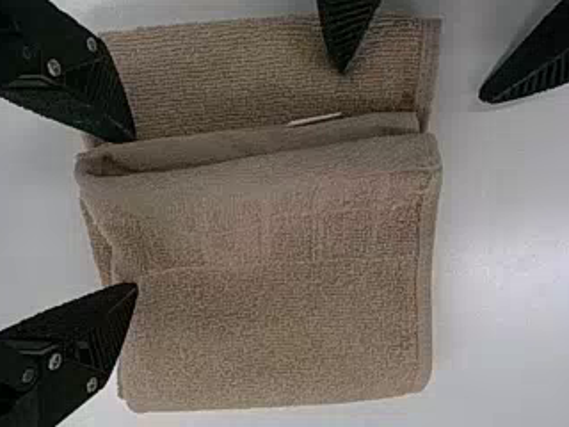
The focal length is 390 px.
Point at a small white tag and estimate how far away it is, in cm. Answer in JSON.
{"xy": [310, 120], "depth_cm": 20.6}
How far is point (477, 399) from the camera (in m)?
0.304
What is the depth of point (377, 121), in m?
0.197
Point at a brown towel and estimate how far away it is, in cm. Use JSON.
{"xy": [262, 225], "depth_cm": 19.7}
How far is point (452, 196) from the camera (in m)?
0.239
